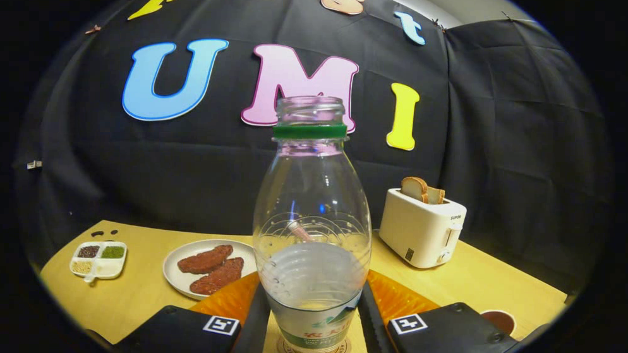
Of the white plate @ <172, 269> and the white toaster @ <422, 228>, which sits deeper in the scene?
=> white toaster
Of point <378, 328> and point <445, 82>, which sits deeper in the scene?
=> point <445, 82>
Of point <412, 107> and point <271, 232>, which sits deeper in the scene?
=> point <412, 107>
